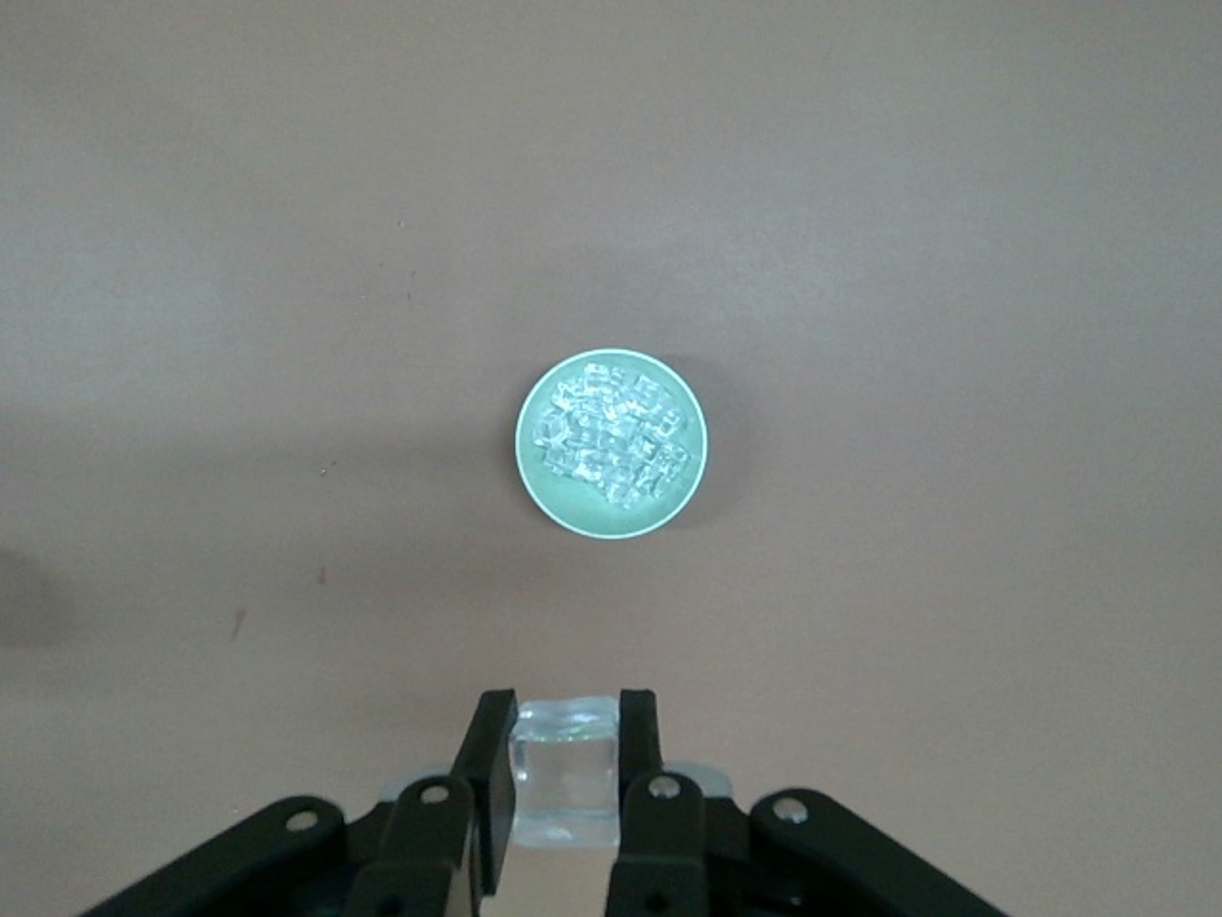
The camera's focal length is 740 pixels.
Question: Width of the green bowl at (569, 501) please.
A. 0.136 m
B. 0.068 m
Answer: A.

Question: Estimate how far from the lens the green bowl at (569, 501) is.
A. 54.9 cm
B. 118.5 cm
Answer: A.

